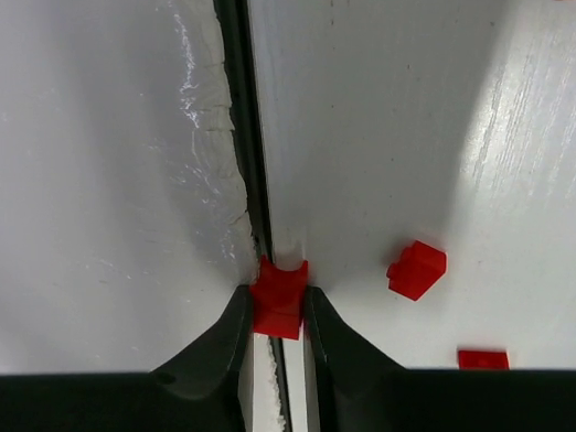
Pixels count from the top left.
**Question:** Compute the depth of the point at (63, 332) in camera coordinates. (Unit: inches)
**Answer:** The depth is 7.9in.

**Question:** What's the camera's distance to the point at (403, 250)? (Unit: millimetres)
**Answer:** Roughly 129mm from the viewpoint.

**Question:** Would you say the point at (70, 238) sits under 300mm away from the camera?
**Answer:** yep

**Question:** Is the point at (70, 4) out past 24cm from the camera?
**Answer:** nope

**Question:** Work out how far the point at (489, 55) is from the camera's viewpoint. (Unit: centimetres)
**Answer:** Close to 9.1cm.

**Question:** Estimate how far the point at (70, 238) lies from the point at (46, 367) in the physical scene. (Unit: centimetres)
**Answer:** My estimate is 11.9cm.

